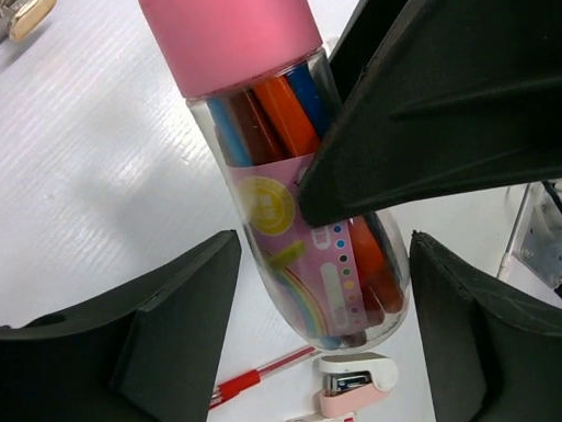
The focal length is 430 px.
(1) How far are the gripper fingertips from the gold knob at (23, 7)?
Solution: The fingertips are 9 inches from the gold knob at (23, 7).
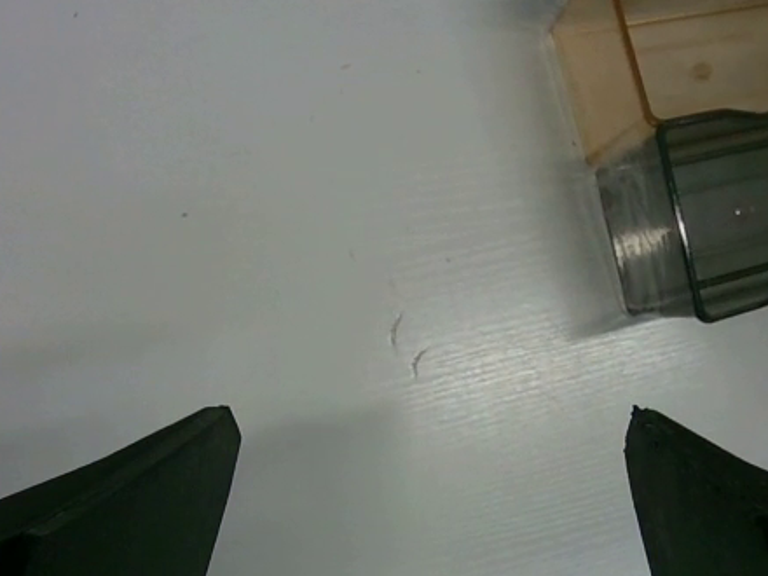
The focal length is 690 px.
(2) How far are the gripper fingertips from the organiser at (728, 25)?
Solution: The fingertips are 12 inches from the organiser at (728, 25).
